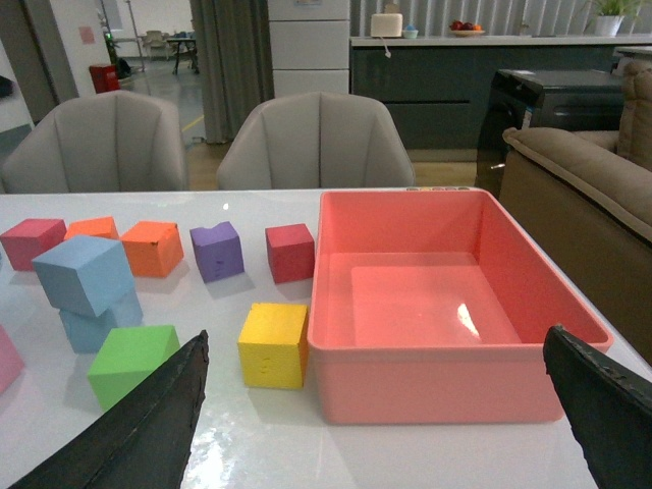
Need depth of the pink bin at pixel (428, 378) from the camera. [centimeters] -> 34.0
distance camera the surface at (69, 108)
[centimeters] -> 104.1
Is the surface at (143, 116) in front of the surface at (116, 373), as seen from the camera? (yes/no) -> no
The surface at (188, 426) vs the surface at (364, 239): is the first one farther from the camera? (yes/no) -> no
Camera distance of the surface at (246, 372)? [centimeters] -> 40.7
